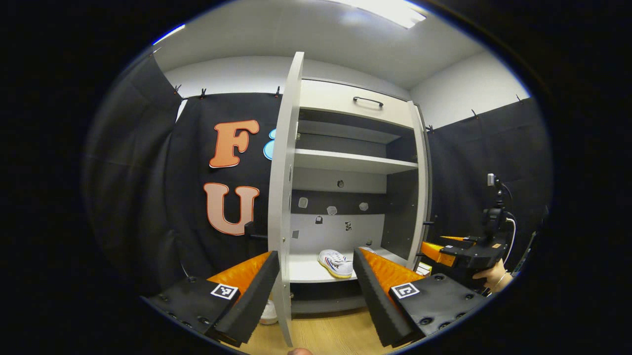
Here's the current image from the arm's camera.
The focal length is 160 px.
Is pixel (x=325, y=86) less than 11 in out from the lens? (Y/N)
N
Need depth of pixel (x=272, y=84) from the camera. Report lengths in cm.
133.6 cm
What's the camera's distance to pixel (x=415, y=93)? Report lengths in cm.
184.9 cm
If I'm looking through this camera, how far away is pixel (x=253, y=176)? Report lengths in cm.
77.2 cm
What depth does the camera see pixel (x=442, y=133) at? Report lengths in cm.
111.7 cm
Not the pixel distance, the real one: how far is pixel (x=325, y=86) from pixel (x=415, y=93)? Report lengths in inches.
96.4 in
